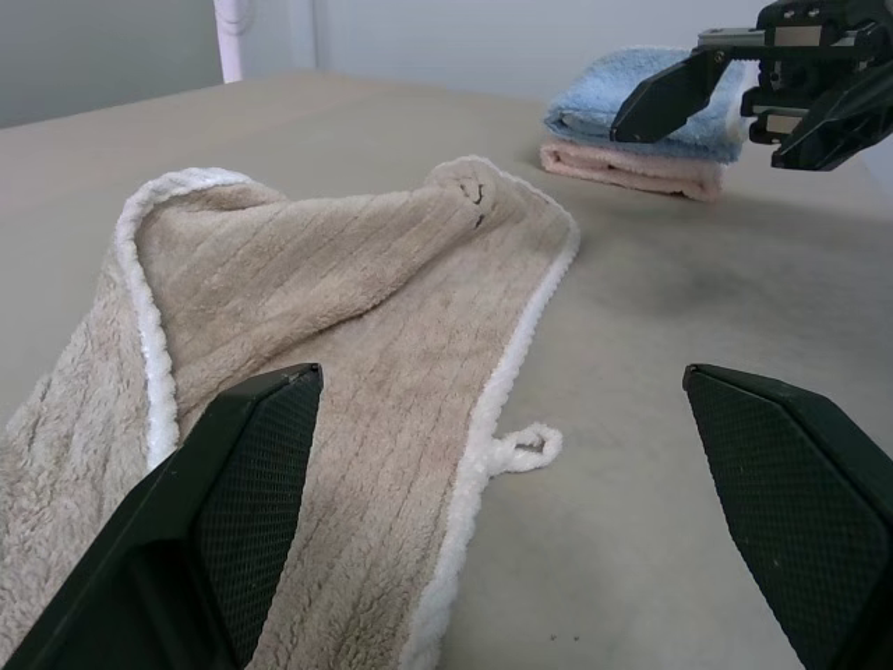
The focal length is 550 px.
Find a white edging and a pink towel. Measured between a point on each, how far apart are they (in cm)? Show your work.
White edging: at (479, 473), depth ≈ 19.3 cm
Pink towel: at (692, 177), depth ≈ 44.1 cm
Gap in the image plane ≈ 25.8 cm
Depth gap = 44.1 − 19.3 = 24.8 cm
Straight-line distance = √(gap in the image plane² + depth gap²) = √(25.8² + 24.8²) = 35.8 cm
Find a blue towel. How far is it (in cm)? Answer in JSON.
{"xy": [581, 115], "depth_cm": 44.9}
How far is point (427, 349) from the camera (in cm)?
24.7
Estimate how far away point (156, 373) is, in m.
0.198
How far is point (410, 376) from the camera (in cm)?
23.2
